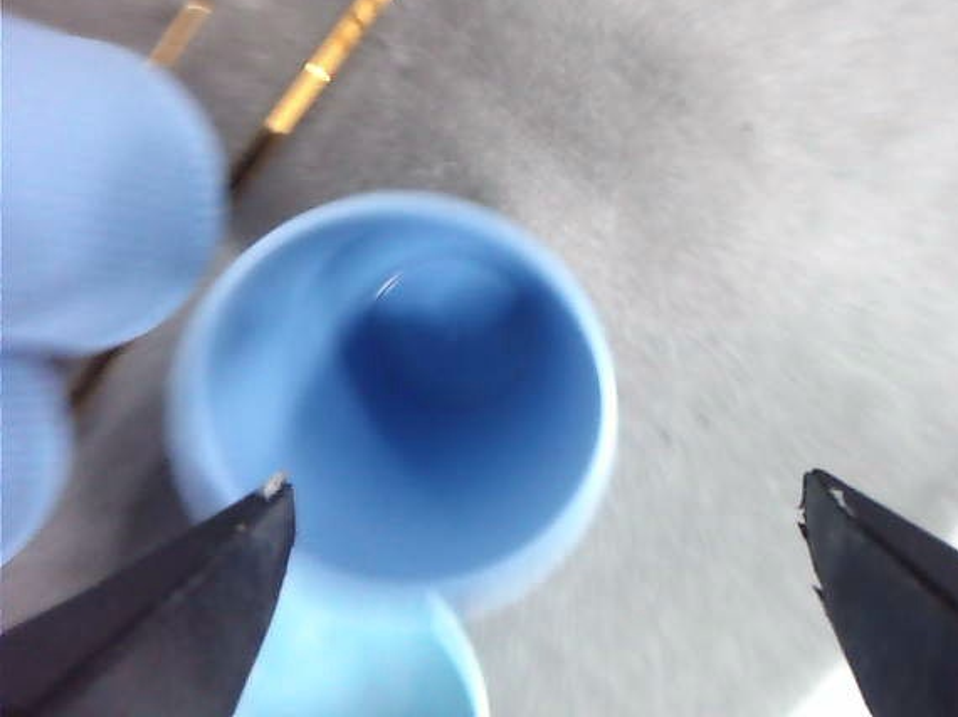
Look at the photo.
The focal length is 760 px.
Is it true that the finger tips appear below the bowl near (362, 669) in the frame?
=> No
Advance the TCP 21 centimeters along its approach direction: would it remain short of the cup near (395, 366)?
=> No
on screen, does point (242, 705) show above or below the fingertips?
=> Below
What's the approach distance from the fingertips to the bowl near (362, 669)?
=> 3.8 inches
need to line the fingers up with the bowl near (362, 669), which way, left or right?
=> Left
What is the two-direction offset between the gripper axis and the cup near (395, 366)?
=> Left: 2.0 inches and down: 1.3 inches
